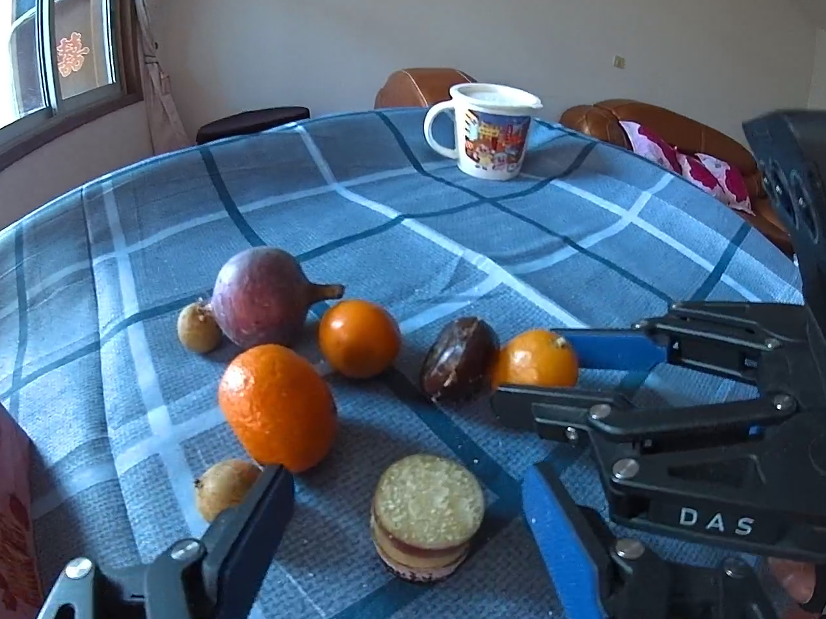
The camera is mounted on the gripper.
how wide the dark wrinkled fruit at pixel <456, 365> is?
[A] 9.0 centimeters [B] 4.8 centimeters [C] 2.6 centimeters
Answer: C
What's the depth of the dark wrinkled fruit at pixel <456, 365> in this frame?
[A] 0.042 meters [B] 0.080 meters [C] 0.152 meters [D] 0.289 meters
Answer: C
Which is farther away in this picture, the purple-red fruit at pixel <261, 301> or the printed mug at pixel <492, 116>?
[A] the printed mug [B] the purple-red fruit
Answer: A
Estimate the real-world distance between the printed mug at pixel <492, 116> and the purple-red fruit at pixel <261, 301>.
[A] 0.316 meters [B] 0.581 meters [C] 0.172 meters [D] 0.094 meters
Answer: A
